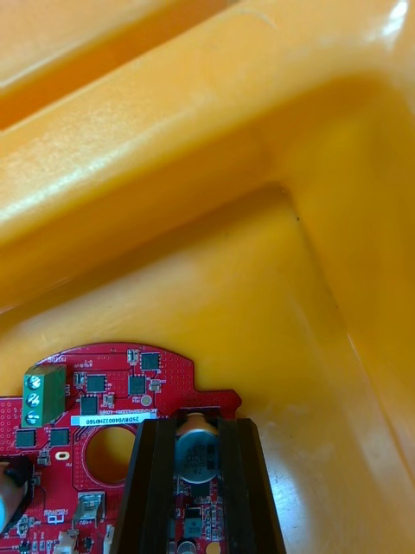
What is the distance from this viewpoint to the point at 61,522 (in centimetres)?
11.2

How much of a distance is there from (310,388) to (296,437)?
1.8 cm

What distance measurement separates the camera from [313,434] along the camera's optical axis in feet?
0.383

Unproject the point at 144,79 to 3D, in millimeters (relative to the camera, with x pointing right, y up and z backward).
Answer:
(-8, 26, -47)

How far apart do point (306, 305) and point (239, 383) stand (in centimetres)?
3.5

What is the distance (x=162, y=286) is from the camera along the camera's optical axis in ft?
0.374

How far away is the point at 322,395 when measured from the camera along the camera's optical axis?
11.5 centimetres

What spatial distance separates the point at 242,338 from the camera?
11.4 centimetres

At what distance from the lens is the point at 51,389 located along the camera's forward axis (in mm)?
105

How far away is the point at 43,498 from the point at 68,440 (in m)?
0.021

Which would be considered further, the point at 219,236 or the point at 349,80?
the point at 219,236

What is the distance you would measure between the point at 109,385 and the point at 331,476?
0.084 meters

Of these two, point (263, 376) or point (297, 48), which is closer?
point (297, 48)

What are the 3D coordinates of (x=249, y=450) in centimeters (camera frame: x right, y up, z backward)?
(1.3, -4.9, -9.1)

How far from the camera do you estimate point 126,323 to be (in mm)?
115

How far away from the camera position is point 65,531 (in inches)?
4.37

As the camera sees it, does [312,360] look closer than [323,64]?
No

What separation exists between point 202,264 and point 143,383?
0.147 ft

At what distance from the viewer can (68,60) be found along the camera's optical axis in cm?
11.1

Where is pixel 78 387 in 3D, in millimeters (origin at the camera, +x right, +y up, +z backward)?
(-41, -40, -114)

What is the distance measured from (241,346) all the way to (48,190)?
8.4 cm
